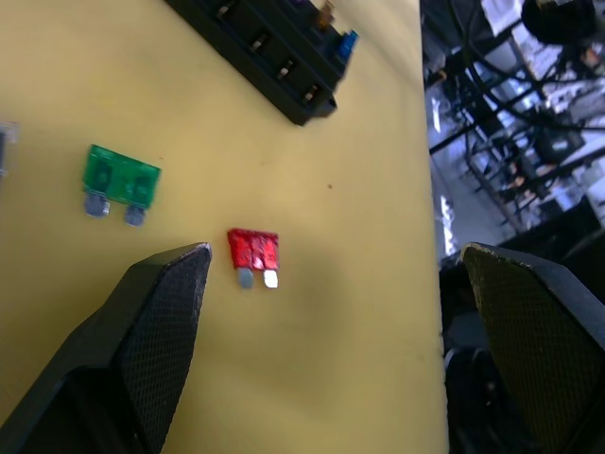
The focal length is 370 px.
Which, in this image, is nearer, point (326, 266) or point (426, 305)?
point (326, 266)

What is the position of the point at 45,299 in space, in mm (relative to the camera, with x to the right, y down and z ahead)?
(-54, 17, 79)

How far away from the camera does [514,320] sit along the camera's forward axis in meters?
0.077

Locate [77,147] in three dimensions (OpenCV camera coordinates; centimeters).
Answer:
(-6.0, -2.0, 10.0)

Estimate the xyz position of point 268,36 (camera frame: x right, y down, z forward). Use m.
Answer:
(-0.012, -0.076, 0.151)

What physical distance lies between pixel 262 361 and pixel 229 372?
0.038 feet

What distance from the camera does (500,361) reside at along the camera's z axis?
0.082 metres

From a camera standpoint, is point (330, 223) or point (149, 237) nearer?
point (149, 237)

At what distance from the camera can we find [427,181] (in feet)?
0.815

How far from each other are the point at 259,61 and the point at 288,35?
1.6 cm

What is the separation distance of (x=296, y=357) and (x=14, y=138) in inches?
3.77

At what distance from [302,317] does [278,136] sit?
0.078m

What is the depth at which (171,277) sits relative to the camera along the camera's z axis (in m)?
0.074

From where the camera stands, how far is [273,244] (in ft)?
0.407

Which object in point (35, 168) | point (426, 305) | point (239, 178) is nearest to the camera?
point (35, 168)

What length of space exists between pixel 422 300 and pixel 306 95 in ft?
0.359

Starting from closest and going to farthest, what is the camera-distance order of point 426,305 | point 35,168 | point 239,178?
1. point 35,168
2. point 239,178
3. point 426,305

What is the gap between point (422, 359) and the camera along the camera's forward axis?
156mm

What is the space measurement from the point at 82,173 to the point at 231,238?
0.144 feet

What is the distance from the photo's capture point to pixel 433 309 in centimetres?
18.0

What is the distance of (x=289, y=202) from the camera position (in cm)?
14.4

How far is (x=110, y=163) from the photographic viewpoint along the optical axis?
3.87 inches

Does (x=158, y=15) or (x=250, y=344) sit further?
(x=158, y=15)
